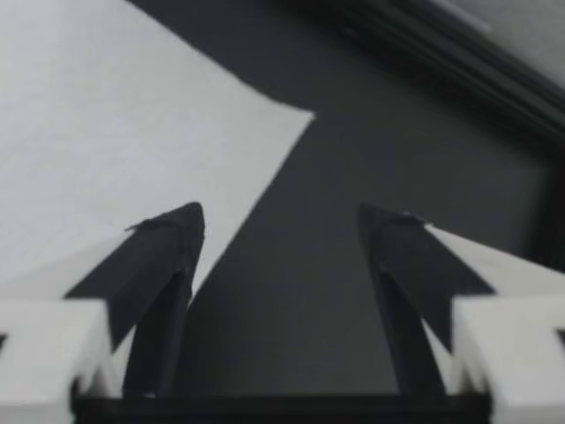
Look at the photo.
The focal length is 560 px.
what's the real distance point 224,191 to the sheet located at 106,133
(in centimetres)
Around 5.7cm, point to point.

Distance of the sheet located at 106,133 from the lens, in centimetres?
Close to 24.2cm.

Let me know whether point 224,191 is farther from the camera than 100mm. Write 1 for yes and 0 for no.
1

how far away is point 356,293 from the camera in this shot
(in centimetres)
26.8cm, roughly.

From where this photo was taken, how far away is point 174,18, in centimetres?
Close to 26.6cm.

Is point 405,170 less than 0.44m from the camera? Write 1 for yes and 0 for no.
1

